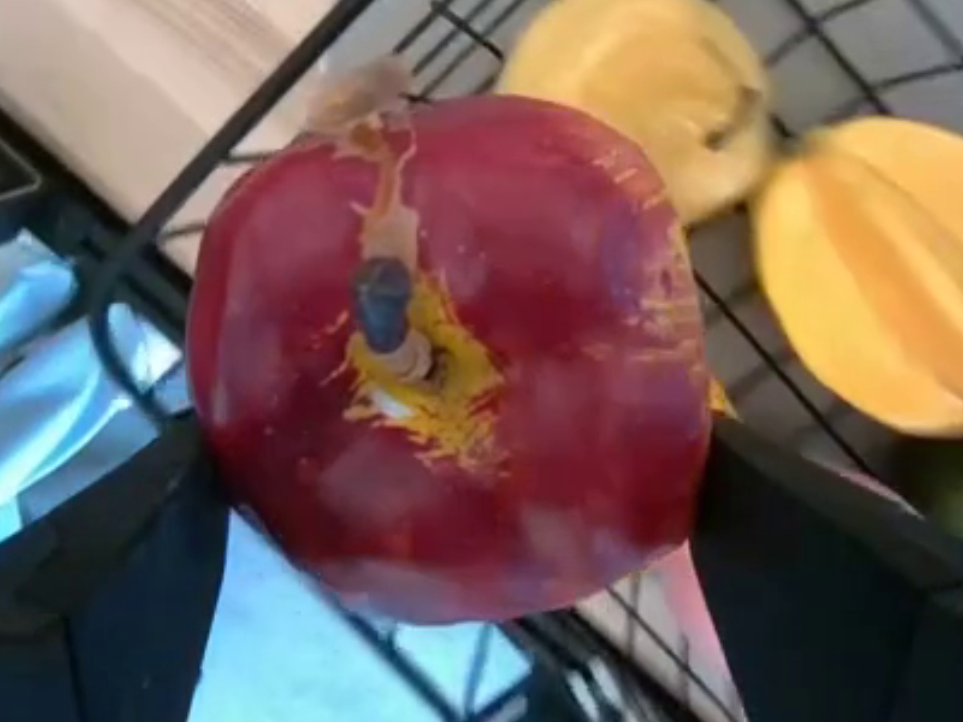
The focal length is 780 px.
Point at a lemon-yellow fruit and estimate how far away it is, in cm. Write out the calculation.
Position in the image: (658, 75)
Endpoints: (548, 5), (766, 167)
Span in the image = sqrt((766 - 548)^2 + (167 - 5)^2) = 272 px
Real span ≈ 7.5 cm
Depth = focal length * real span / span in the image = 780 * 7.5 / 272 = 21.5 cm
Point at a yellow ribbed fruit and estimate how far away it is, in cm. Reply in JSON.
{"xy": [913, 273], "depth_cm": 20.8}
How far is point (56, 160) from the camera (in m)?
0.308
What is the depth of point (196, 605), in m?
0.082
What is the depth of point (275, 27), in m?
0.274
